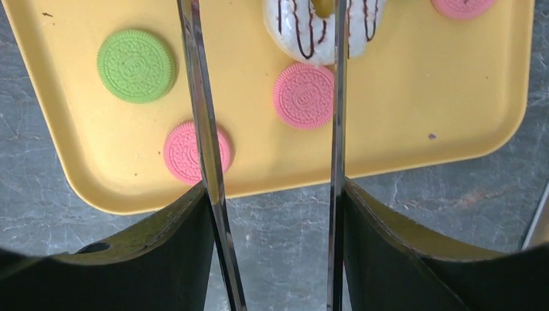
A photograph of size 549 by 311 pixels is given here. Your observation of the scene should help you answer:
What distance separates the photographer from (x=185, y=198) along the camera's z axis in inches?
4.57

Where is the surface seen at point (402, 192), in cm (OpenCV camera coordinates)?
(9.6, 2.7, 24.9)

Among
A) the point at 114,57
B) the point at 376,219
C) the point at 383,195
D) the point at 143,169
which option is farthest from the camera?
the point at 383,195

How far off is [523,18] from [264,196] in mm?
204

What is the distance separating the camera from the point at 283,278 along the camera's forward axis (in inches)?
10.52

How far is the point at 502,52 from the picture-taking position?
0.705 ft

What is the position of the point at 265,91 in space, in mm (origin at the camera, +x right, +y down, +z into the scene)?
(-6, -42, 216)

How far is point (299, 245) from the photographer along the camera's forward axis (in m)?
0.258

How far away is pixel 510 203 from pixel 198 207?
257 mm

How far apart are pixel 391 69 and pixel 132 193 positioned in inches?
7.65

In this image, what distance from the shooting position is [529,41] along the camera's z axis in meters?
0.203

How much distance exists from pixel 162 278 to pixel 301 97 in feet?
0.510

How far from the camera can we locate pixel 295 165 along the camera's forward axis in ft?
0.767

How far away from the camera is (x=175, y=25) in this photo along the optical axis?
0.656 feet

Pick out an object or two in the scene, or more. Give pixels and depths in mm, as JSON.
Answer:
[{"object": "white chocolate-striped donut", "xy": [318, 4], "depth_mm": 176}, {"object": "yellow tray", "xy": [418, 112], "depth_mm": 226}]

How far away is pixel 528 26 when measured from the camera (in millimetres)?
200

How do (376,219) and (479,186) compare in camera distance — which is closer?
(376,219)

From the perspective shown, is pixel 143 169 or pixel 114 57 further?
pixel 143 169
